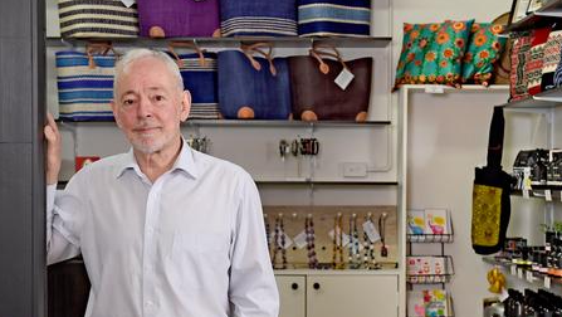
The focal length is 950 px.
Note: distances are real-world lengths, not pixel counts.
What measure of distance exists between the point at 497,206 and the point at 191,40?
196 cm

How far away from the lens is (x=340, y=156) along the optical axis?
19.0 feet

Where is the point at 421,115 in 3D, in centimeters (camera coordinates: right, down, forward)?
(86, -26, 579)

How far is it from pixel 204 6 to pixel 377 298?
192cm

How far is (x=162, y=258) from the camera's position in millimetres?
2562

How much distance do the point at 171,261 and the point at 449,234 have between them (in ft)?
11.1

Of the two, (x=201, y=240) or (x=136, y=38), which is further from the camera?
(x=136, y=38)

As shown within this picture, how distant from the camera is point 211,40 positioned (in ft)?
17.9

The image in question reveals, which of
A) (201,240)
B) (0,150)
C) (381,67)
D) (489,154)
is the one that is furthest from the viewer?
(381,67)

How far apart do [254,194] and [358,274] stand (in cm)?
268

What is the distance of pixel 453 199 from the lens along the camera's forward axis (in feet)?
19.0

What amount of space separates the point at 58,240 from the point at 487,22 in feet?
12.6

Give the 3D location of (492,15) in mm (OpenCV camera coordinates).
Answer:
(1283, -867, 5799)

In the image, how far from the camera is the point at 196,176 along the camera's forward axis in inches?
105

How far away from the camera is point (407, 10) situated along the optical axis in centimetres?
580

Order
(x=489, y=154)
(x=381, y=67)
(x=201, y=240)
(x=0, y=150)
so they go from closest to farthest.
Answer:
(x=0, y=150), (x=201, y=240), (x=489, y=154), (x=381, y=67)

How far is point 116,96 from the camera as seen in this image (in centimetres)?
263

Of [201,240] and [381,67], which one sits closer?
[201,240]

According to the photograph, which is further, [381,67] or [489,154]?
[381,67]

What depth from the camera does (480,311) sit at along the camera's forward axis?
577 centimetres

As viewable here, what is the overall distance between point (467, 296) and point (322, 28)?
1.85 metres

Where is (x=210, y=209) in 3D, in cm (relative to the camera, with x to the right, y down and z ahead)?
(-20, 14, 263)

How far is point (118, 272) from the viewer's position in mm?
2579
